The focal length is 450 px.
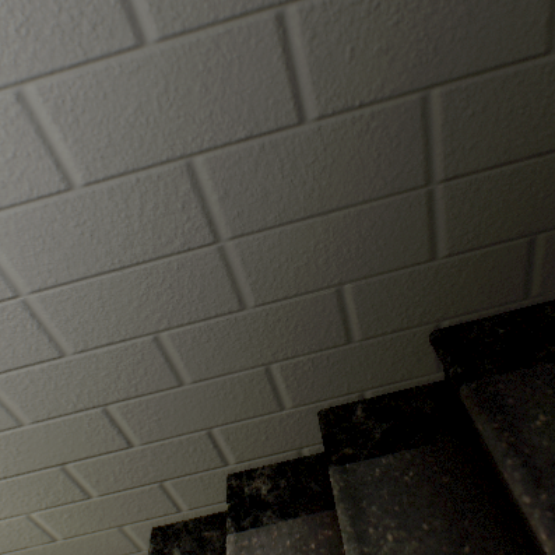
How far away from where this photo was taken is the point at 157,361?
990 mm

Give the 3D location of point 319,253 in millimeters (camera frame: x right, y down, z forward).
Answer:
(83, -45, 876)

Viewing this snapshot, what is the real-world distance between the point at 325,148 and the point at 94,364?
26.2 inches

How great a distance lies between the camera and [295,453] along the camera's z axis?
3.99ft

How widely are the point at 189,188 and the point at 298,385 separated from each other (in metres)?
0.54

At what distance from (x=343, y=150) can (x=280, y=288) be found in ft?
0.98

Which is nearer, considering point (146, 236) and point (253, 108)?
point (253, 108)

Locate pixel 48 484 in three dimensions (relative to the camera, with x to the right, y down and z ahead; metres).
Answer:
(-0.62, 0.56, 1.19)

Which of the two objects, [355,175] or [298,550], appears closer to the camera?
[355,175]

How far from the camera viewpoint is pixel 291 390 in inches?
42.4

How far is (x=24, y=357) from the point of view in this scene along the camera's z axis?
3.12ft

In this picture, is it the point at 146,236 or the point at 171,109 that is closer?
the point at 171,109

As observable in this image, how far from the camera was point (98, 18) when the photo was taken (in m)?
0.64

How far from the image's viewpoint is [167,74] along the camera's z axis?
686mm

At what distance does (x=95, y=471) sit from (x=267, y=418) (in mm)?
491

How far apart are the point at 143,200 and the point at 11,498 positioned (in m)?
0.99

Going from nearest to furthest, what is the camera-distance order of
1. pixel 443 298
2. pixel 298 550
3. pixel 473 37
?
pixel 473 37 < pixel 443 298 < pixel 298 550

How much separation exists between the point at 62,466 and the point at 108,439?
17 centimetres

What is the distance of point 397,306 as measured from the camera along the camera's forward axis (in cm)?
96

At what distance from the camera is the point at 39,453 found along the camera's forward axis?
1122 millimetres

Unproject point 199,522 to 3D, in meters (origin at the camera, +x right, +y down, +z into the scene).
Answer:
(-0.24, 0.75, 1.33)

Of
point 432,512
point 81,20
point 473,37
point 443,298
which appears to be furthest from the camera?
point 443,298

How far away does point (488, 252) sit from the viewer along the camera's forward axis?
2.98 feet
